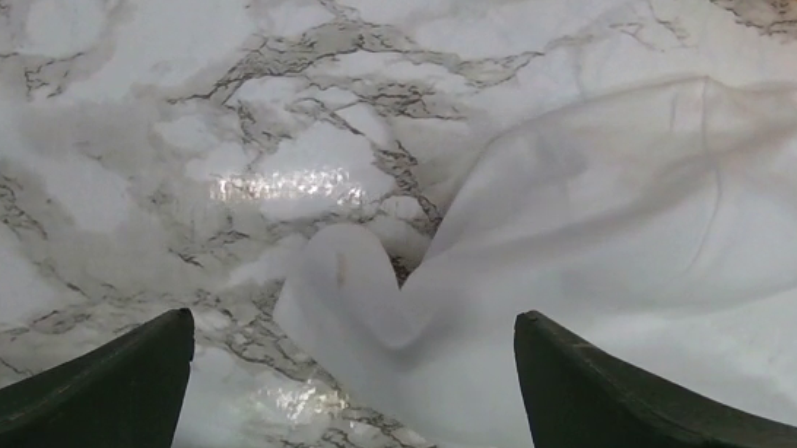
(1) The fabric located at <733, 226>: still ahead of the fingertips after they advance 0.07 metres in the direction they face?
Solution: Nope
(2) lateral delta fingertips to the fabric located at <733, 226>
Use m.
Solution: 0.133 metres to the right
